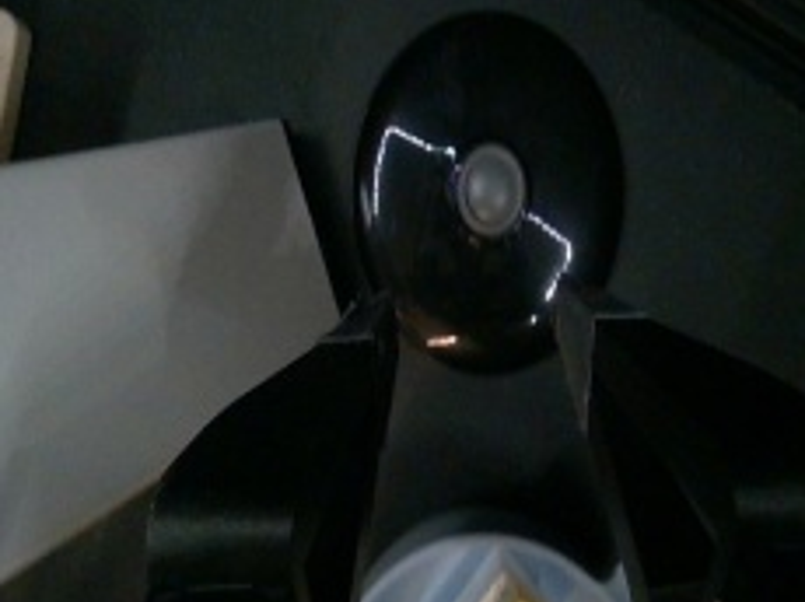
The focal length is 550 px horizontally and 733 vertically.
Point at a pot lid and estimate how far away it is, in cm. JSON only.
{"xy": [488, 187], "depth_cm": 24.3}
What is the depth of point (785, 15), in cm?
24.6
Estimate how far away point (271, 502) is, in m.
0.071
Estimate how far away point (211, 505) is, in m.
0.071
